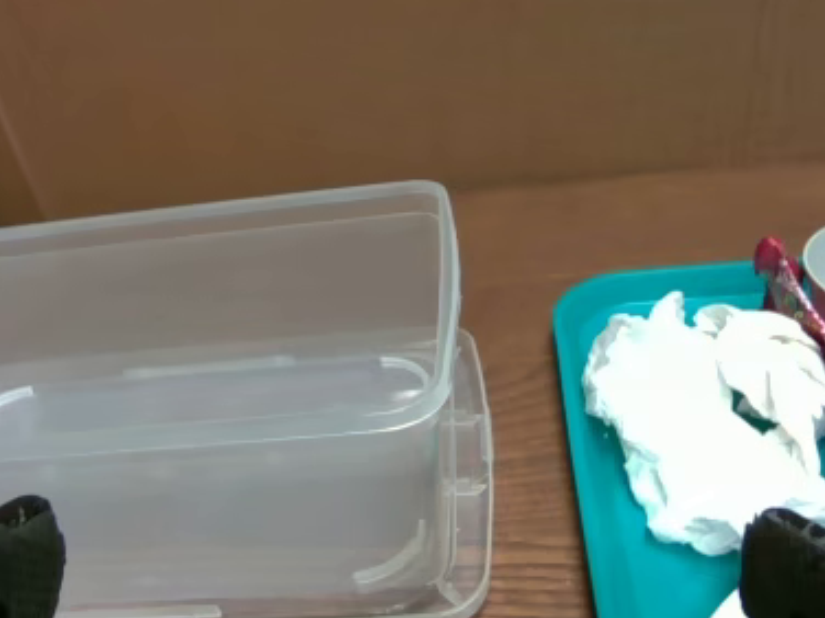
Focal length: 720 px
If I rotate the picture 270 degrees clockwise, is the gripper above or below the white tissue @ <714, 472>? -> below
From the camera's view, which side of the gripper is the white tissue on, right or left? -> right
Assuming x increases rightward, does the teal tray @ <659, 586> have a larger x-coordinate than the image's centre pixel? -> yes
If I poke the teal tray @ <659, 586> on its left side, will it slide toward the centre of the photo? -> no
